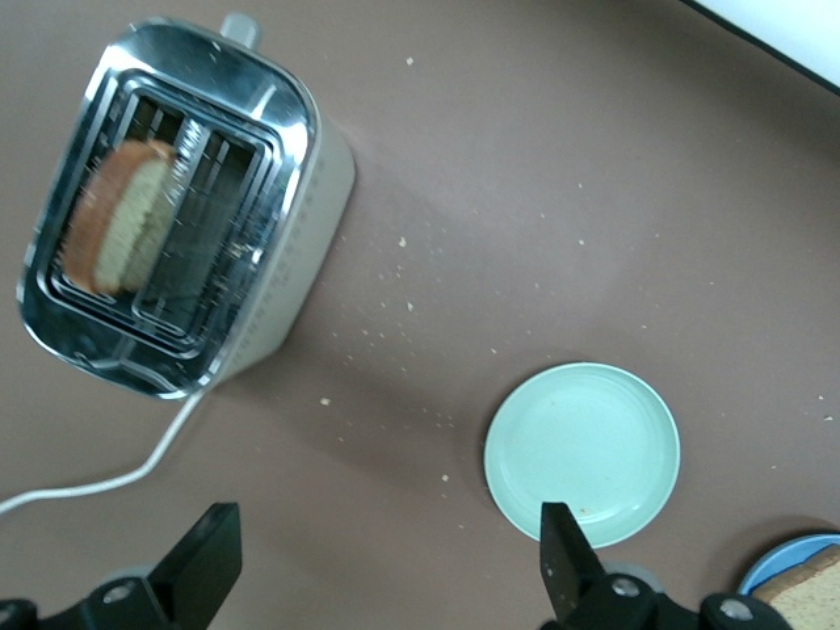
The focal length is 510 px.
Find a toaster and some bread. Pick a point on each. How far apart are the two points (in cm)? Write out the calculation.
Toaster: at (267, 169), depth ≈ 33.4 cm
Bread: at (121, 219), depth ≈ 30.6 cm
Offset in the image plane ≈ 8.9 cm
Depth offset = 33.4 − 30.6 = 2.8 cm
Total distance = √(offset in the image plane² + depth offset²) = √(8.9² + 2.8²) = 9.3 cm
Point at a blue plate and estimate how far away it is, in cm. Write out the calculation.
Position in the image: (584, 439)
Edges: (487, 440), (677, 466)
Apparent size = √((677 − 487)² + (466 − 440)²) = 192 px
Physical size ≈ 19.9 cm
Distance from the camera = focal length × physical size ÷ apparent size = 510 × 19.9 ÷ 192 = 52.9 cm
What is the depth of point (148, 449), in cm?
54.5
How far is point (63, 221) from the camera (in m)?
0.34
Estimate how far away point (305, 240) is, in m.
0.41
